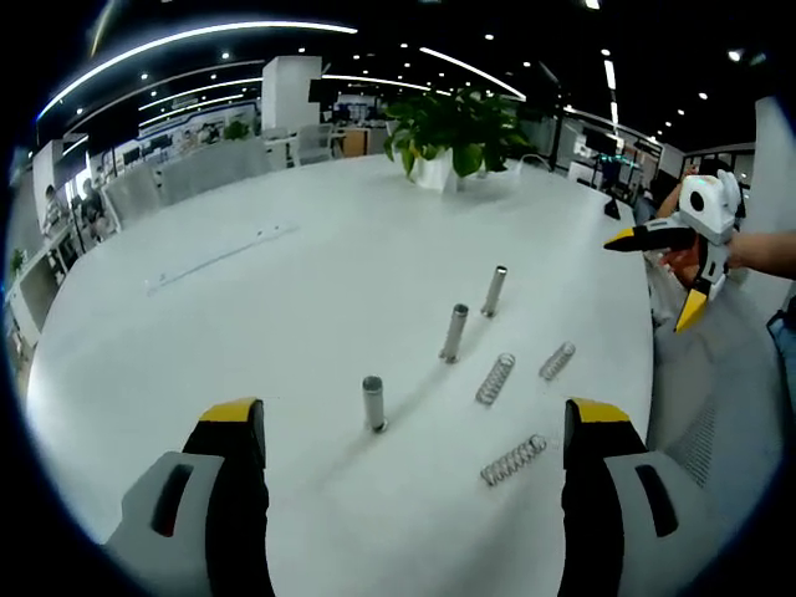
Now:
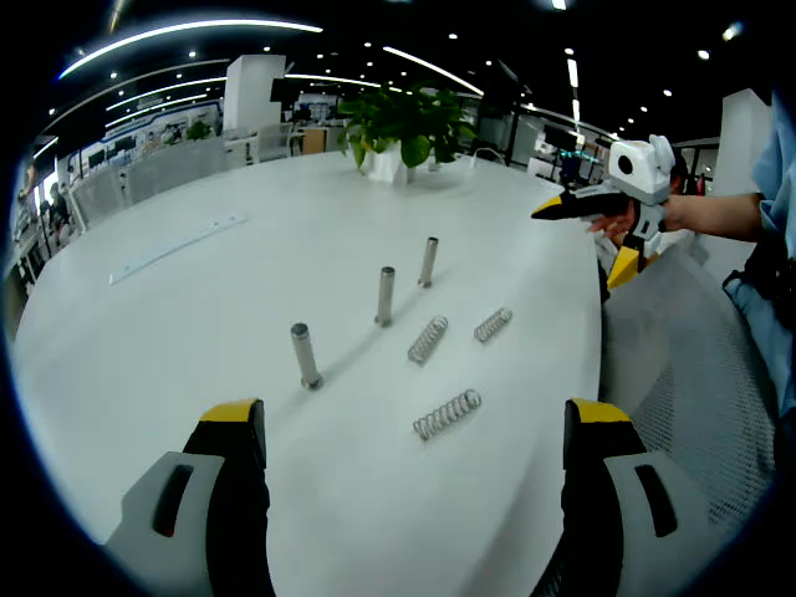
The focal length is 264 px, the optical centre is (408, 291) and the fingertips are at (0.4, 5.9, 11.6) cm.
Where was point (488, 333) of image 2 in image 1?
[553, 371]
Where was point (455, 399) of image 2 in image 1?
[521, 445]
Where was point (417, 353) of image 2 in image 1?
[485, 395]
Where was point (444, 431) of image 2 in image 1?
[510, 477]
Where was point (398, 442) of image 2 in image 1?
[465, 488]
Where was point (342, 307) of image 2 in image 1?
[404, 339]
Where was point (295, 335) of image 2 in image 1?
[367, 390]
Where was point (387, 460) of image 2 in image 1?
[453, 507]
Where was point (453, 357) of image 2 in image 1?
[519, 398]
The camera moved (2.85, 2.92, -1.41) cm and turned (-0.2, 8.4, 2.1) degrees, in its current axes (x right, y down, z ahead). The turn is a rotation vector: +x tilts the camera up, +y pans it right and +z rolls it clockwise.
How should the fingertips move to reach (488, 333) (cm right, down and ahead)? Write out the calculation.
In image 1: (553, 371)
Lens distortion: too large to triangulate
Estimated depth ≈ 24.1 cm
Right of the camera ≈ 7.6 cm
Down from the camera ≈ 4.1 cm
From the fingertips = (right, down, depth) - fingertips = (7.6, 4.1, 24.1) - (0.4, 5.9, 11.6) = (7.2, -1.8, 12.5) cm
Between the fingers? no
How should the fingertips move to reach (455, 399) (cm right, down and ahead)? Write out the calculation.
In image 1: (521, 445)
Lens distortion: too large to triangulate
Estimated depth ≈ 18.1 cm
Right of the camera ≈ 3.5 cm
Down from the camera ≈ 8.0 cm
From the fingertips = (right, down, depth) - fingertips = (3.5, 8.0, 18.1) - (0.4, 5.9, 11.6) = (3.1, 2.1, 6.5) cm
Between the fingers? no
